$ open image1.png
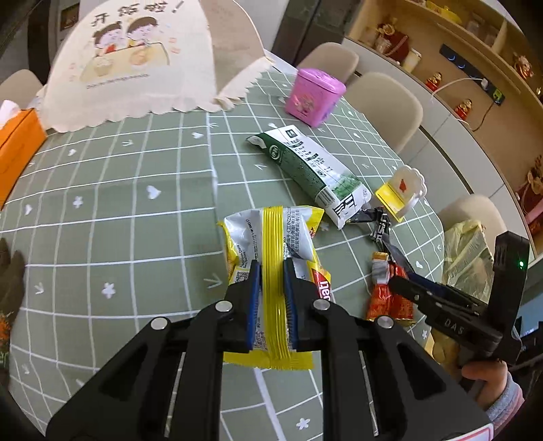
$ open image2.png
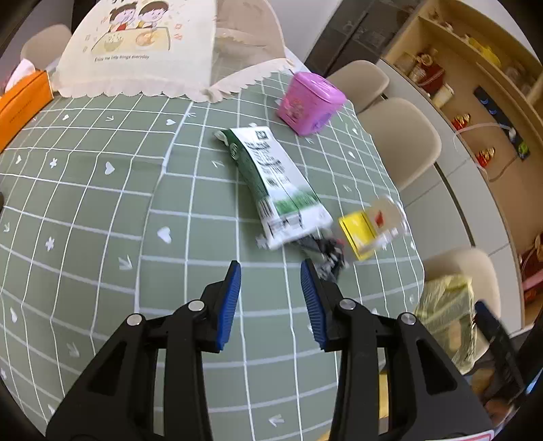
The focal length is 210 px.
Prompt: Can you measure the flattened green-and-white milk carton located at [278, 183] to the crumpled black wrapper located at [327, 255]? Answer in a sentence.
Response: In the real scene, the flattened green-and-white milk carton located at [278, 183] and the crumpled black wrapper located at [327, 255] are separated by 8.9 cm, point to point.

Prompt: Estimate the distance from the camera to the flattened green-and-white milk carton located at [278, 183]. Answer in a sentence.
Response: The estimated depth of the flattened green-and-white milk carton located at [278, 183] from the camera is 21.3 cm.

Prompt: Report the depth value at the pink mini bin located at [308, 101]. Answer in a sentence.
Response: From where the picture was taken, the pink mini bin located at [308, 101] is about 27.4 cm away.

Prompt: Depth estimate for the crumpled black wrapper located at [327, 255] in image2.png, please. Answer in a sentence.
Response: The z-distance from the camera to the crumpled black wrapper located at [327, 255] in image2.png is 20.5 cm.

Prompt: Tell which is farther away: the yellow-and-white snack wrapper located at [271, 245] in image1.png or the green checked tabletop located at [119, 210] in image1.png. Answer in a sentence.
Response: For the yellow-and-white snack wrapper located at [271, 245] in image1.png versus the green checked tabletop located at [119, 210] in image1.png, the deeper object is the green checked tabletop.

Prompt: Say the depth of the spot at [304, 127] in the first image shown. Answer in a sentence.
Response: The z-distance from the camera to the spot at [304, 127] in the first image shown is 34.0 cm.

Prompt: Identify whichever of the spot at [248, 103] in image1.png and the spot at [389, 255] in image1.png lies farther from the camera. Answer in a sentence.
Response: Of the pair the spot at [248, 103] in image1.png and the spot at [389, 255] in image1.png, the one farther out is the spot at [248, 103] in image1.png.

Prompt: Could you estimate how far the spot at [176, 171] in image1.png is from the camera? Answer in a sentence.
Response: Relative to the camera, the spot at [176, 171] in image1.png sits at a depth of 21.6 cm.

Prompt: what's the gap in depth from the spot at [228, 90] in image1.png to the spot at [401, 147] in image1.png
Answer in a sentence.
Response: Compared with the spot at [228, 90] in image1.png, the spot at [401, 147] in image1.png is farther from the lens by 40.5 cm.

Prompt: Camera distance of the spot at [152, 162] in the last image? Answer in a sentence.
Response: From the lens, the spot at [152, 162] in the last image is about 20.4 cm away.

